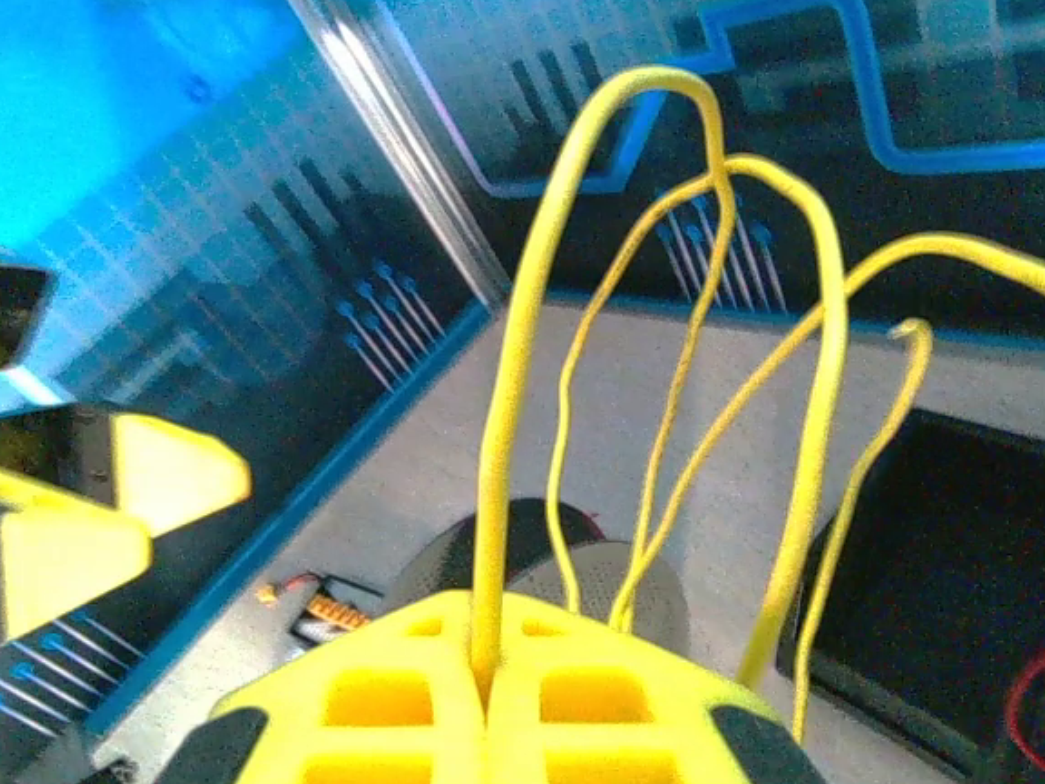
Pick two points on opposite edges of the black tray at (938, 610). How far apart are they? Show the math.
True size: about 18.1 cm
Edges: (902, 739), (997, 430)
Size in pixels = sqrt((997 - 902)^2 + (739 - 430)^2) = 323 px
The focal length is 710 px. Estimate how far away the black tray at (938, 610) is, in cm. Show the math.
Depth = focal length * true size / size in pixels = 710 * 18.1 / 323 = 39.8 cm
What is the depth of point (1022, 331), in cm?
54.5
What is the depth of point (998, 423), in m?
0.494
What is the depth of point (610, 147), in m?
0.701
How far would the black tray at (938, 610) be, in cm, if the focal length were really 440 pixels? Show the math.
Depth = focal length * true size / size in pixels = 440 * 18.1 / 323 = 24.7 cm
